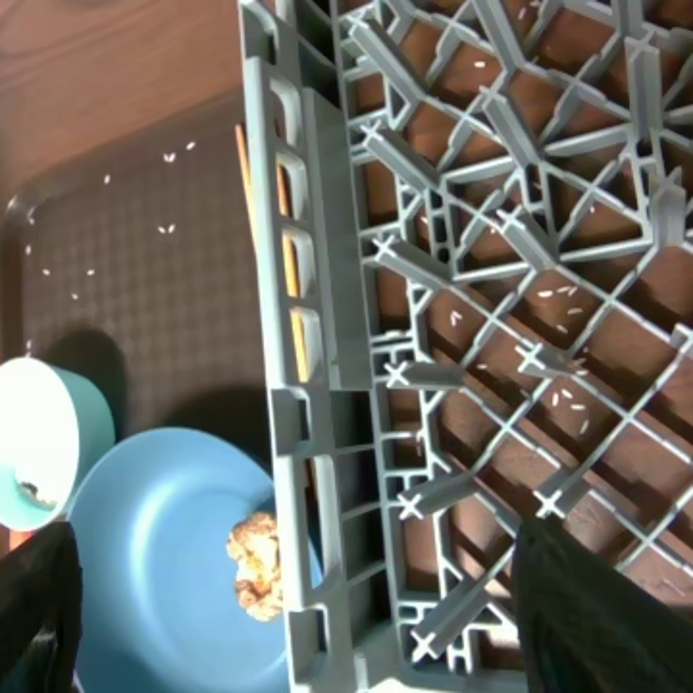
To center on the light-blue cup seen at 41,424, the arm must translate left.
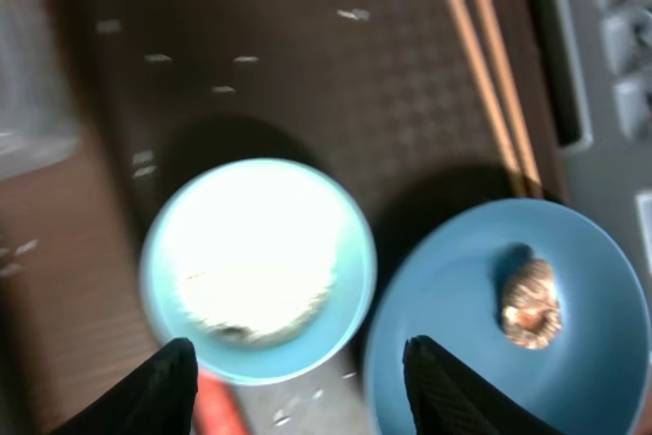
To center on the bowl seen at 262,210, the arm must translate left.
